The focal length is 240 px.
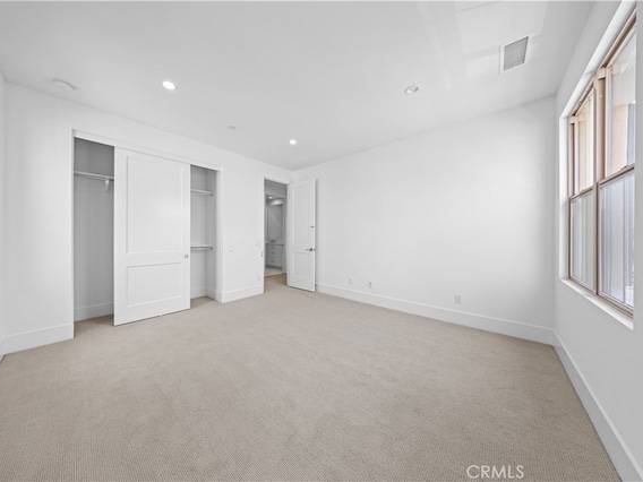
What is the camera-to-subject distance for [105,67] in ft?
6.88

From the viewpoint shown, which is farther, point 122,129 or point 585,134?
point 122,129

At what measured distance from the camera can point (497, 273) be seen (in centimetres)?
316

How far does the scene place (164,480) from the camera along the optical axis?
1.13 meters

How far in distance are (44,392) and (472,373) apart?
343cm

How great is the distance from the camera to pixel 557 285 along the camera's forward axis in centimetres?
273

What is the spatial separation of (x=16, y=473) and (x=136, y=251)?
2583mm

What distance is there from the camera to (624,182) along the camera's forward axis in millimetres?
1620

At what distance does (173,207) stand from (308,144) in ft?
7.72

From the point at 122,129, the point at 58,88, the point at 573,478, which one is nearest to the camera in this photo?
the point at 573,478

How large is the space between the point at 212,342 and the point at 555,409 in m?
2.96

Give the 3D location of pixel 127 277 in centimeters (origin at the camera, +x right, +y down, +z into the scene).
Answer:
(-267, 50, 315)

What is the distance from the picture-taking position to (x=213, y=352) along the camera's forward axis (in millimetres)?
2412

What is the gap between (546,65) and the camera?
7.64 feet

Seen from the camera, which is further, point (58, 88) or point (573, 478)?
point (58, 88)

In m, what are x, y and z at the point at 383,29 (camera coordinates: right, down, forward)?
(0.45, -1.59, 1.86)

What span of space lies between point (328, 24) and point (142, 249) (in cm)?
346

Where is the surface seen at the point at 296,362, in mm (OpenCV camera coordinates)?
(-257, 1146, 2274)

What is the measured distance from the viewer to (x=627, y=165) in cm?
153

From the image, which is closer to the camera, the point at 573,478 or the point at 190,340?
the point at 573,478

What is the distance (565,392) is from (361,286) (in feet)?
9.06

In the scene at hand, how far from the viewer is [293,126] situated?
3.34 metres

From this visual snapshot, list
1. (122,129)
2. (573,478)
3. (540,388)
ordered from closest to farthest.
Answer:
(573,478) < (540,388) < (122,129)
